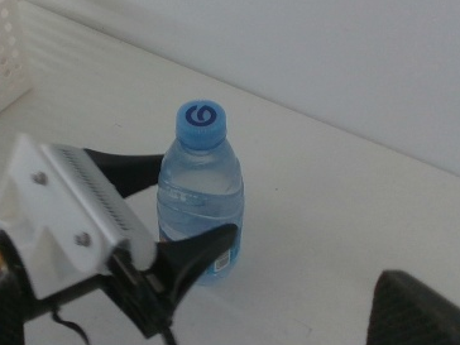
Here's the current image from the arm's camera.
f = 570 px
<question>Is it a move to the right to line the TCP up with the bottle at [199, 193]?
(A) Yes
(B) No</question>
<answer>A</answer>
<question>What distance along the pointing axis separates the jaws from the bottle at [199, 193]?
(A) 113.7 centimeters
(B) 24.3 centimeters
(C) 11.2 centimeters
(D) 52.6 centimeters</question>
<answer>B</answer>
